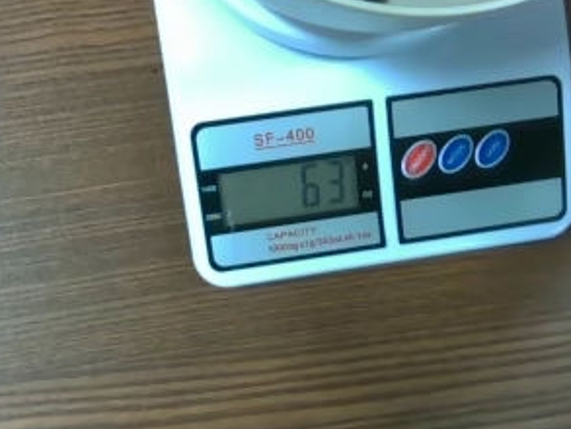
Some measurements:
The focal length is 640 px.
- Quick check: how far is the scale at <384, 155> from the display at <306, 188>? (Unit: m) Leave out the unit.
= 0.032
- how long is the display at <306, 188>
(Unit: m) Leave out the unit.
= 0.051
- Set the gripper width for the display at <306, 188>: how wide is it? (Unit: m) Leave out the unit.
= 0.021
